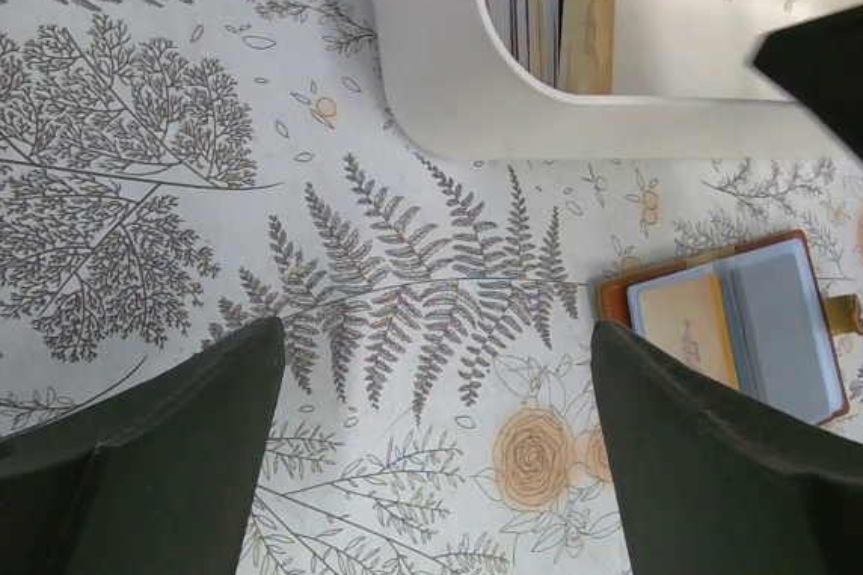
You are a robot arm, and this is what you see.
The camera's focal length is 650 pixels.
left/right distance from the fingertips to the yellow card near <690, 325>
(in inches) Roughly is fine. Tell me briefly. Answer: Close to 4 in to the right.
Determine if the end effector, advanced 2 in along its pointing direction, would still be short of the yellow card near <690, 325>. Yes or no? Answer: Yes.
